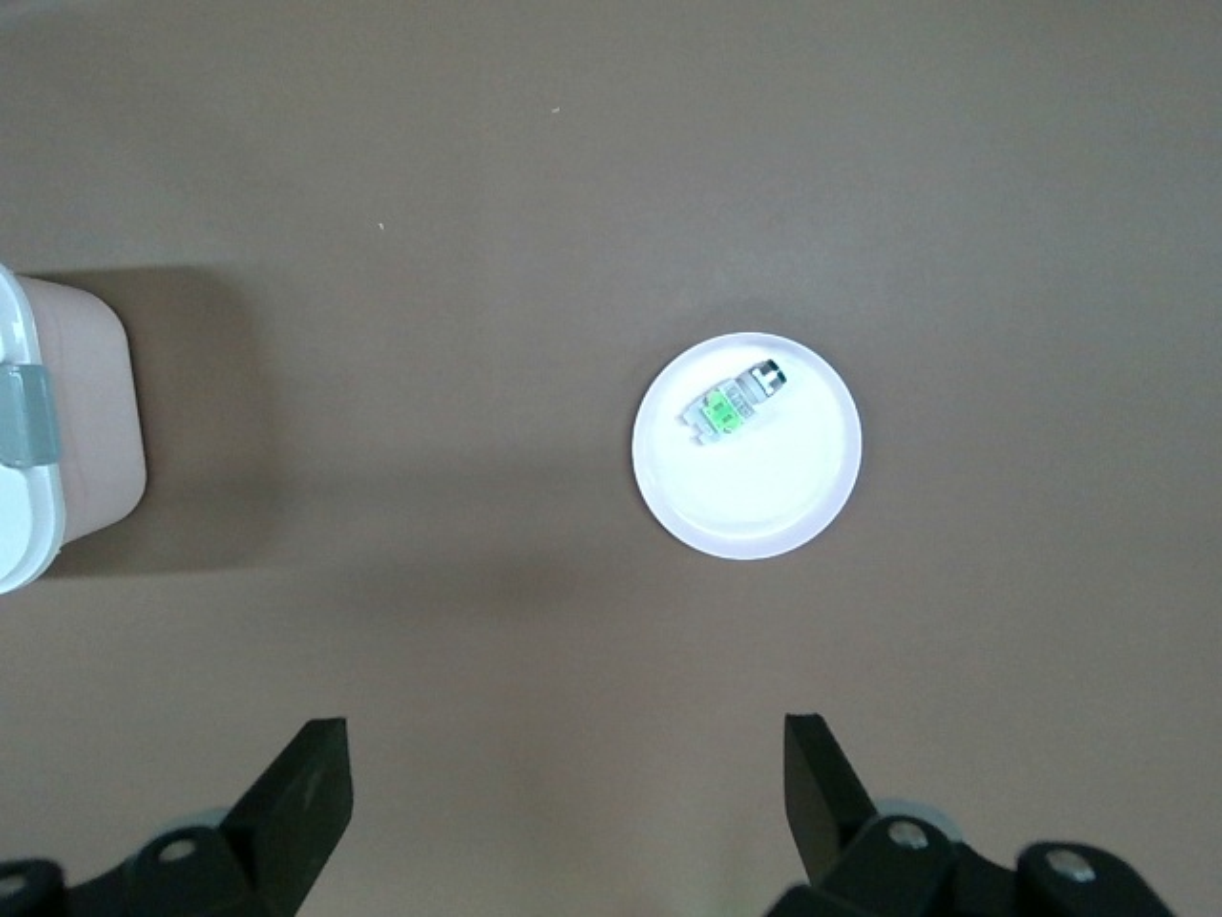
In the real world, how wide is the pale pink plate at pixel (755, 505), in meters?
That'd be about 0.18 meters.
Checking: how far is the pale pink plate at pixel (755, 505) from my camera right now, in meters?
Depth: 0.62 meters.
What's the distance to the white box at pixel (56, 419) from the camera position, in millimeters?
That's 485 millimeters.
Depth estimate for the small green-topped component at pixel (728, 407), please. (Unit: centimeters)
About 58 centimeters.
